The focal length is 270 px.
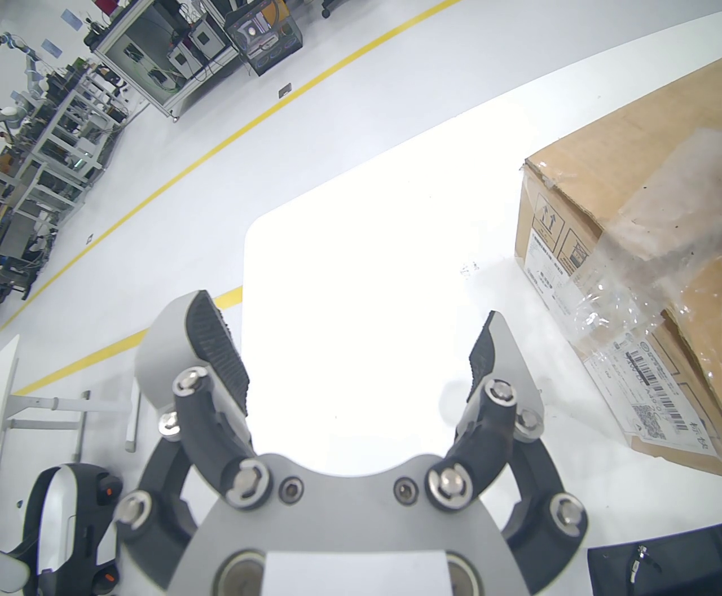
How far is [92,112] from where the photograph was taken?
341.9cm

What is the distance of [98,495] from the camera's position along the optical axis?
1.206m

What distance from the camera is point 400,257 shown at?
410 mm

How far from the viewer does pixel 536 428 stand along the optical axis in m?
0.075

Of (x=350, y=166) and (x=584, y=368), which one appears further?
(x=350, y=166)

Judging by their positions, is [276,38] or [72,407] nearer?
[72,407]

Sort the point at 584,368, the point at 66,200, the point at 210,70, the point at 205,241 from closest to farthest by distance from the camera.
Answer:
the point at 584,368 → the point at 205,241 → the point at 210,70 → the point at 66,200

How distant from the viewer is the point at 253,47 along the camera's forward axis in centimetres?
204.9

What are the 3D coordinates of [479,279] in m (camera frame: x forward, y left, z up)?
(0.349, -0.167, 0.027)

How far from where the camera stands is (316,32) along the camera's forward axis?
2.044 metres

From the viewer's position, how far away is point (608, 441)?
244mm

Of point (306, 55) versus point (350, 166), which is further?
point (306, 55)

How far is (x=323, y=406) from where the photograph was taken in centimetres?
38.7

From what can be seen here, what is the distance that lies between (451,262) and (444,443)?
229mm

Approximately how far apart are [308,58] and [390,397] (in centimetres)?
256.0

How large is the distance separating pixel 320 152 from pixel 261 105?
3.121 feet

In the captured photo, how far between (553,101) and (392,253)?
333 mm

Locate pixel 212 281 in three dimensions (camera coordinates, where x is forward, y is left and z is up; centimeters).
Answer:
(156.9, 81.3, 10.8)

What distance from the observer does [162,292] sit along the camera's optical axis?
1756mm

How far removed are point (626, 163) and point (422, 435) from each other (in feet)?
1.031

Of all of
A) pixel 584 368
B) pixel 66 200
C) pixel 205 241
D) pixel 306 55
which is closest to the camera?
pixel 584 368

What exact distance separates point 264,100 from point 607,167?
2.488 m

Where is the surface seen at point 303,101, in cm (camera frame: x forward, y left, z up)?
(178.4, 32.0, 135.2)
